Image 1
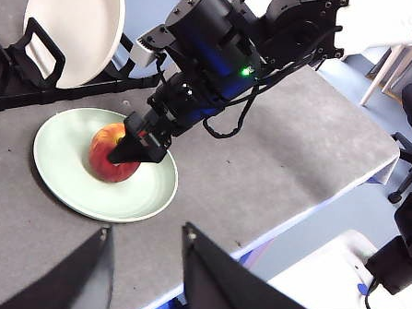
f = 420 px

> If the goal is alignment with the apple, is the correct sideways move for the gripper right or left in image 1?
Left.
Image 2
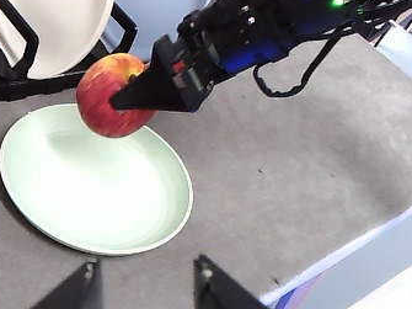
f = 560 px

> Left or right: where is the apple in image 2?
Left.
